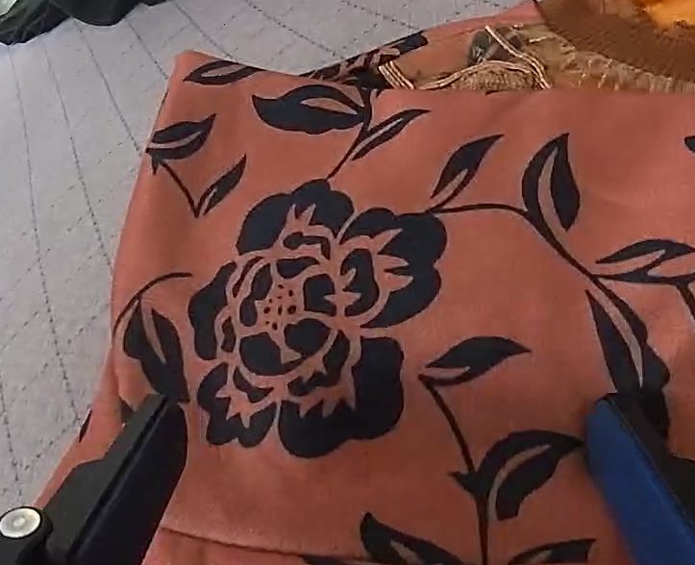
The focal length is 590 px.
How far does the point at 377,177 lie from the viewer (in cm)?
15.8

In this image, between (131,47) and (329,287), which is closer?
(329,287)

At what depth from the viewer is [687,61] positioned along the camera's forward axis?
15.5 cm

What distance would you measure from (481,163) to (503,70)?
50 millimetres

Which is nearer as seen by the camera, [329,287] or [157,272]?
[329,287]

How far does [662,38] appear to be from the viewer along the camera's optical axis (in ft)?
0.538

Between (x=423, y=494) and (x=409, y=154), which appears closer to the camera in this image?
(x=423, y=494)

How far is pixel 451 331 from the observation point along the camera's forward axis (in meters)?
0.127

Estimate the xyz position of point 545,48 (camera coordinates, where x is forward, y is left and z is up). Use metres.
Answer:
(0.178, -0.065, 0.077)

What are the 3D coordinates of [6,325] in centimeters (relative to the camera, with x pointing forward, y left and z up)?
(22.6, 14.8, -2.1)

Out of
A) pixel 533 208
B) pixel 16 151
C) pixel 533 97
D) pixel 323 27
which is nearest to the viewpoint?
pixel 533 208

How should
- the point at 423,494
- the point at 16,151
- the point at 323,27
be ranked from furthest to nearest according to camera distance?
the point at 16,151, the point at 323,27, the point at 423,494

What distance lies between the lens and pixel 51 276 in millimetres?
232

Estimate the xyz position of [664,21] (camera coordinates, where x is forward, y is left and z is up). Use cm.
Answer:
(16.8, -10.9, 8.9)

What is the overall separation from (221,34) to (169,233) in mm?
190

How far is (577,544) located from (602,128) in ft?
0.338

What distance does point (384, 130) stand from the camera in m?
0.170

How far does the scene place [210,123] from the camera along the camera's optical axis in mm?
188

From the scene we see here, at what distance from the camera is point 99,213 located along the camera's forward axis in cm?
24.6

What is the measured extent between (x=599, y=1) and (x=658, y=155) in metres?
0.093

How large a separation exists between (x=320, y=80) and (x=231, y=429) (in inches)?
4.60

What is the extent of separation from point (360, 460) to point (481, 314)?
0.133 ft

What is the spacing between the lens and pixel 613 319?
0.112 metres
